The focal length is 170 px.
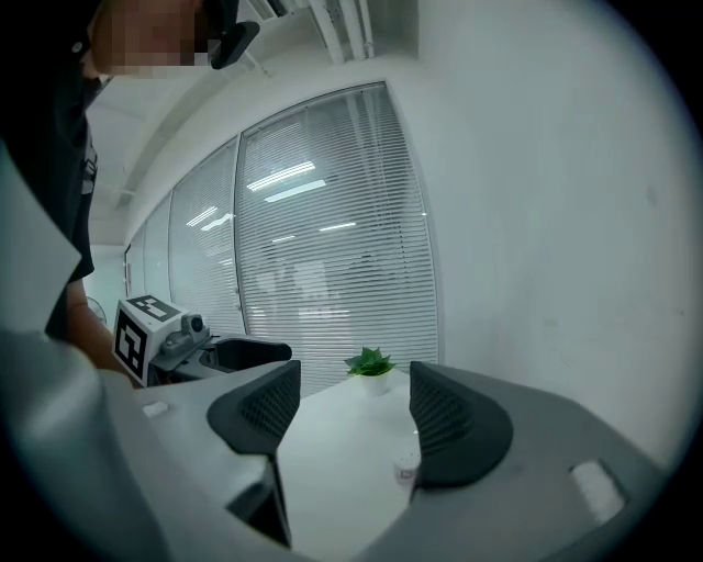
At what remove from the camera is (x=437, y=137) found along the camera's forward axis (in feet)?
2.11

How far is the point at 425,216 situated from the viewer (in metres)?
0.70

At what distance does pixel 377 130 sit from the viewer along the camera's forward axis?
73.3 cm

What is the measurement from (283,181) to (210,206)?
739mm

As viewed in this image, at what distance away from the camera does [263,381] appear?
2.45 inches

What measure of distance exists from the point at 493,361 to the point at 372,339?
0.62 m

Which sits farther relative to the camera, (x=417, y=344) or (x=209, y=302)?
(x=209, y=302)

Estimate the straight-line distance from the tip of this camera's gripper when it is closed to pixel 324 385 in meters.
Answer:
0.96

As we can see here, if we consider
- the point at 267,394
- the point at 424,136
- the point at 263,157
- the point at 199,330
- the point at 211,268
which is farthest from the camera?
the point at 211,268

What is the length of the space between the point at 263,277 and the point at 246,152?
982mm

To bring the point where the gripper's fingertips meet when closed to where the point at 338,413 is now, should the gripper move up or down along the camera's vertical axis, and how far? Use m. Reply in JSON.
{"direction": "down", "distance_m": 0.374}

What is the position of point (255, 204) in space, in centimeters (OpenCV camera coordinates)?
(-61.3, -47.8, 92.3)

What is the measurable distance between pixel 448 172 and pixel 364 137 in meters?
0.49

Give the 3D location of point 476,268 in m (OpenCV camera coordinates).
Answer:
(0.558, -0.050, 0.642)

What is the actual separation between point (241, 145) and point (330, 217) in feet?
3.50

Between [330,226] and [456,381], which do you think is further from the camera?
[330,226]

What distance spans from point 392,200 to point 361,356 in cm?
70.2

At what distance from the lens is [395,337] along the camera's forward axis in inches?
29.95

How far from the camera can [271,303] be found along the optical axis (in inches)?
36.11

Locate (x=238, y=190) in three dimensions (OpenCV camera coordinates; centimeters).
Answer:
(-78.8, -62.5, 95.2)

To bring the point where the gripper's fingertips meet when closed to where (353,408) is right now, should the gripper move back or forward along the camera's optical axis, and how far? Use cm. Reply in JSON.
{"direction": "forward", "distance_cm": 35.5}

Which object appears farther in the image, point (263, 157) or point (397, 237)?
point (263, 157)

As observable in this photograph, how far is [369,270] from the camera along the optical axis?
0.78 m

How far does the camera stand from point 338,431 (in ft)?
1.21

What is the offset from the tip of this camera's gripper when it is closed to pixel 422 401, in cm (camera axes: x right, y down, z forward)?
(4.6, 1.5, -3.0)

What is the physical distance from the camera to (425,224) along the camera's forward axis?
706 millimetres

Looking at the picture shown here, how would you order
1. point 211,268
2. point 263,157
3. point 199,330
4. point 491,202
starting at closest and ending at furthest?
point 199,330
point 491,202
point 263,157
point 211,268
